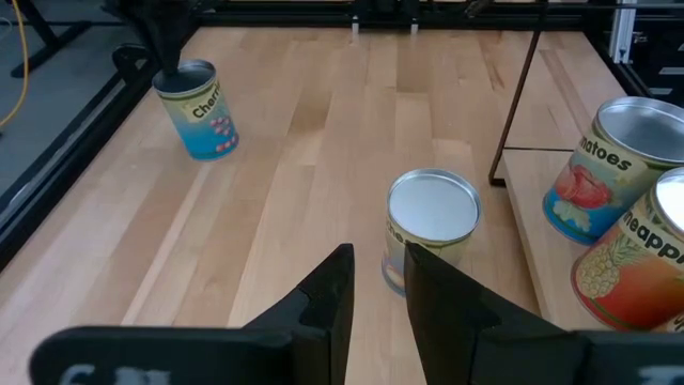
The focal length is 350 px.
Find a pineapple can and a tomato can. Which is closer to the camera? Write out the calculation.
Pineapple can: at (641, 257), depth: about 19.9 cm
Tomato can: at (599, 176), depth: about 24.1 cm
Depths: 19.9 < 24.1
Closer: pineapple can
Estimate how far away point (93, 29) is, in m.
2.573
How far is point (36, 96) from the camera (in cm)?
201.8
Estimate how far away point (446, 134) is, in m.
0.443
